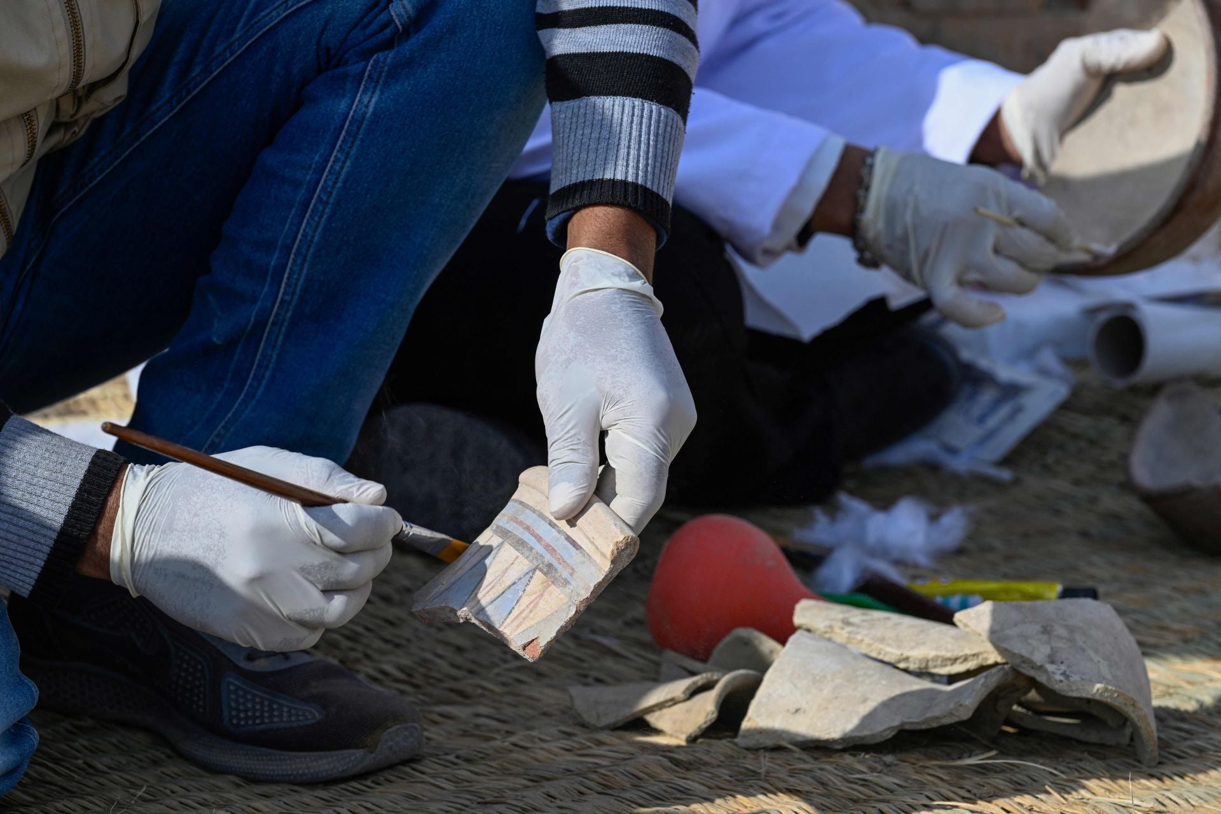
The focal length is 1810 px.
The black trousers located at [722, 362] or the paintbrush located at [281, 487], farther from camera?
The black trousers

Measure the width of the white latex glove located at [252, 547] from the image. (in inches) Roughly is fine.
4 inches

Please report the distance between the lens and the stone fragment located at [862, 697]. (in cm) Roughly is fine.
111 centimetres

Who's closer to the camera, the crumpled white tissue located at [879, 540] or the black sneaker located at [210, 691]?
The black sneaker

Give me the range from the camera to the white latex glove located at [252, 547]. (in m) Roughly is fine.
0.99 metres

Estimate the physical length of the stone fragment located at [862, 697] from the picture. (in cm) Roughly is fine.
17 centimetres

